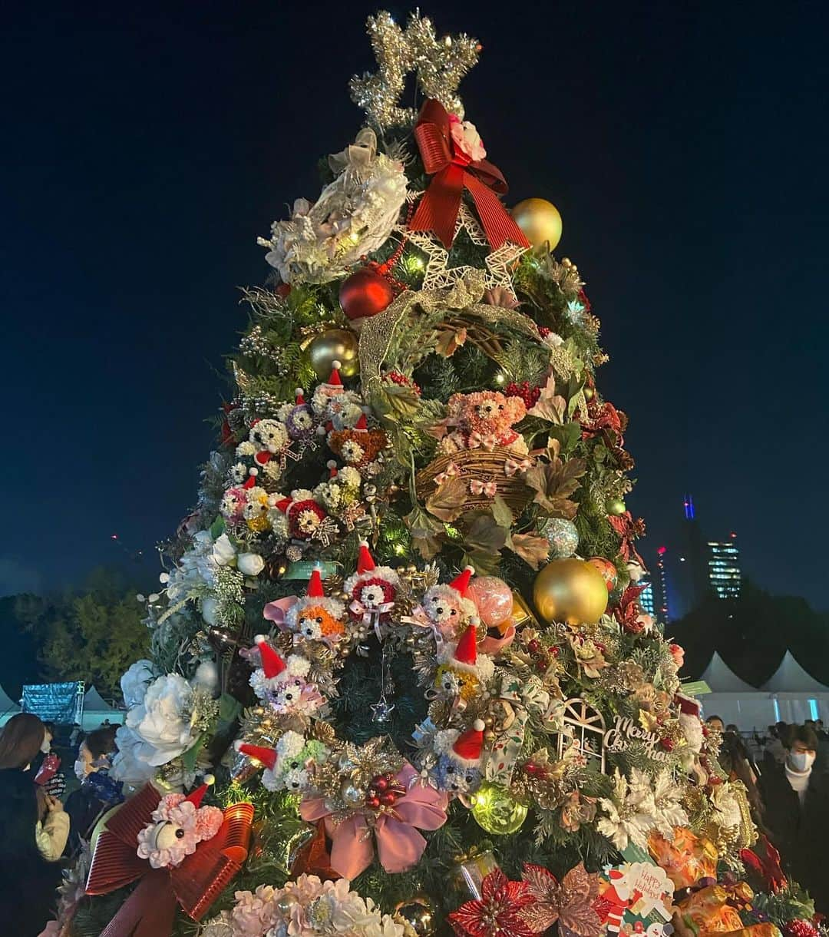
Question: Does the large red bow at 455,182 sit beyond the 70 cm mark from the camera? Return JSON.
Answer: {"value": true}

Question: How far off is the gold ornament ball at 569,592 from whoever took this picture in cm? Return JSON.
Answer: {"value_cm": 144}

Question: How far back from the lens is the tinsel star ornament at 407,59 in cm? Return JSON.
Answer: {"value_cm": 189}

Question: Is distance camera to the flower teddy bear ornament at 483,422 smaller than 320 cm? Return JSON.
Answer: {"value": true}

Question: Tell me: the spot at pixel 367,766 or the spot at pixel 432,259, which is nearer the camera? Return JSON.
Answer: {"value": "spot at pixel 367,766"}

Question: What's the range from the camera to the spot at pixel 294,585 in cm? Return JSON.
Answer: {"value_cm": 151}

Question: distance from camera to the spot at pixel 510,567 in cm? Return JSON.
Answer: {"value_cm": 157}

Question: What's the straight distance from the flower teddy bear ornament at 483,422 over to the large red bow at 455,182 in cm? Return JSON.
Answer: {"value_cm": 66}

